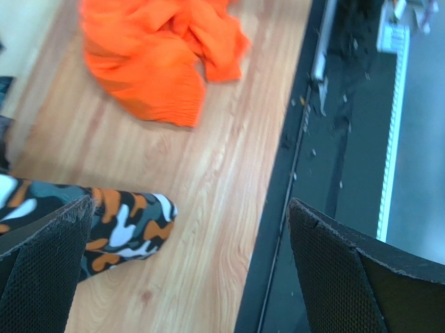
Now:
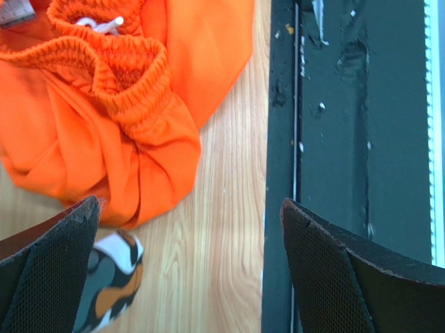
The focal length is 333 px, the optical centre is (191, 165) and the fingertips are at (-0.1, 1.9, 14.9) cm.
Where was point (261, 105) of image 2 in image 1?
[273, 144]
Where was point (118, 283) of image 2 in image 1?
[160, 223]
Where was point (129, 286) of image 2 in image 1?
[164, 231]
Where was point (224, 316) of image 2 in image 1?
[218, 280]
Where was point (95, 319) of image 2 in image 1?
[141, 239]
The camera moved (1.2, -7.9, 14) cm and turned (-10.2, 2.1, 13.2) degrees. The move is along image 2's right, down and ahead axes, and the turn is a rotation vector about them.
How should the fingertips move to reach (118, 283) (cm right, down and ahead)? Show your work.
Match in image 1: (160, 223)
Lens distortion: small
Corrected for the turn = (160, 223) rotated by (10.2, -2.1, -13.2) degrees = (155, 171)
Shift in y = 171 - 283 = -112 px
Pixels from centre = 171 - 165 = 6 px
Depth = (focal length * move down - pixels from centre * move ahead) / shift = (333 * (-7.9) - 6 * 14) / (-112) = (-2630.7 - 84) / (-112) = -2714.7 / (-112) = 24.2 cm
Right of the camera = (x - centre x) * depth / focal length = (118 - 191) * 24.2 / 333 = -5.3 cm
Down from the camera = (y - centre y) * depth / focal length = (283 - 165) * 24.2 / 333 = 8.6 cm
From the fingertips = (right, down, depth) - fingertips = (-5.3, 8.6, 24.2) - (-0.1, 1.9, 14.9) = (-5.2, 6.7, 9.3) cm
Between the fingers? no
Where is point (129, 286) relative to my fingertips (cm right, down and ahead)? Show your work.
Match in image 1: (164, 231)
Lens distortion: small
Corrected for the turn = (164, 231) rotated by (10.2, -2.1, -13.2) degrees = (161, 177)
Shift in y = 177 - 286 = -109 px
Pixels from centre = 177 - 165 = 12 px
Depth = (focal length * move down - pixels from centre * move ahead) / shift = (333 * (-7.9) - 12 * 14) / (-109) = (-2630.7 - 168) / (-109) = -2798.7 / (-109) = 25.7 cm
Right of the camera = (x - centre x) * depth / focal length = (129 - 191) * 25.7 / 333 = -4.8 cm
Down from the camera = (y - centre y) * depth / focal length = (286 - 165) * 25.7 / 333 = 9.3 cm
From the fingertips = (right, down, depth) - fingertips = (-4.8, 9.3, 25.7) - (-0.1, 1.9, 14.9) = (-4.7, 7.4, 10.8) cm
Between the fingers? no
